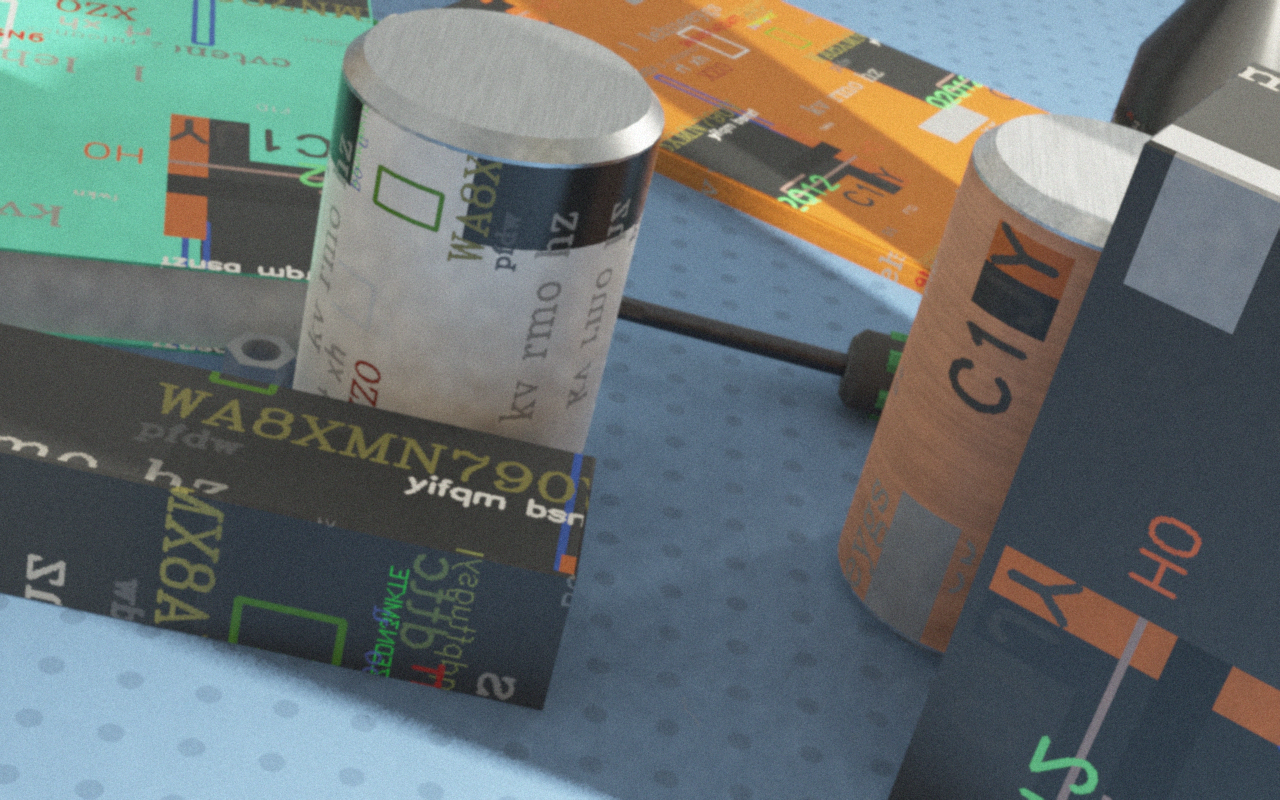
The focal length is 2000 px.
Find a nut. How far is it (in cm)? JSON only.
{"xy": [260, 359], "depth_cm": 52.8}
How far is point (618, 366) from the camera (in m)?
0.570
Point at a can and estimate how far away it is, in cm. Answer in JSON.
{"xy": [477, 223], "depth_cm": 43.2}
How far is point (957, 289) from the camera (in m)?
0.450
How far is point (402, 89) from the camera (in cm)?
43.1
